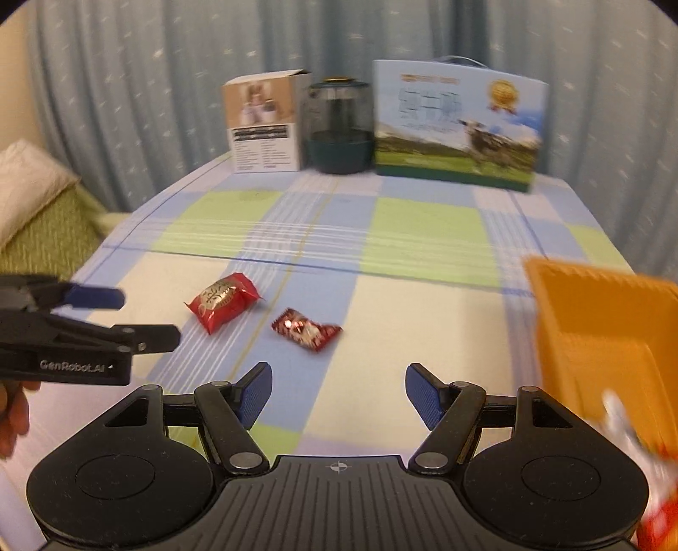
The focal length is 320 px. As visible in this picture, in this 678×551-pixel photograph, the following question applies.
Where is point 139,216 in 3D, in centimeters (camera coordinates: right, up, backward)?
(-34.5, 13.2, -45.9)

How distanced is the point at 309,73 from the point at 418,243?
40.8 centimetres

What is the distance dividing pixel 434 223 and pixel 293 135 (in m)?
0.294

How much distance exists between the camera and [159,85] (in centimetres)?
64.4

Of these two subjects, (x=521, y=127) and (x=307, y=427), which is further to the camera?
(x=521, y=127)

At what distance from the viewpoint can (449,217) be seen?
1.287 feet

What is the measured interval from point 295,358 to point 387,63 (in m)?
0.433

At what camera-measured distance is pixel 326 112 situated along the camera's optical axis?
45.6cm

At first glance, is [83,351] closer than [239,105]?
Yes

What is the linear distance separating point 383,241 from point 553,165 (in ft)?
1.741

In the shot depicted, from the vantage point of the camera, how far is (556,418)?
0.219 ft

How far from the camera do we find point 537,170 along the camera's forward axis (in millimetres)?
578

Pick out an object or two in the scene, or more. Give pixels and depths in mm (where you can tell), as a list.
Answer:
- orange tray (602, 335): 223 mm
- larger red-and-white packet (223, 300): 262 mm
- green cushioned seat (38, 229)

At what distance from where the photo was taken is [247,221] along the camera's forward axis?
410mm

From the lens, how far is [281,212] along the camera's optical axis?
16.68 inches

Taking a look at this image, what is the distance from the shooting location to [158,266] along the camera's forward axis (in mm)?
349

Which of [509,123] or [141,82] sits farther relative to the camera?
[141,82]

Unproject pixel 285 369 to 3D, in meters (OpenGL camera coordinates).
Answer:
(-0.041, -0.059, -0.238)
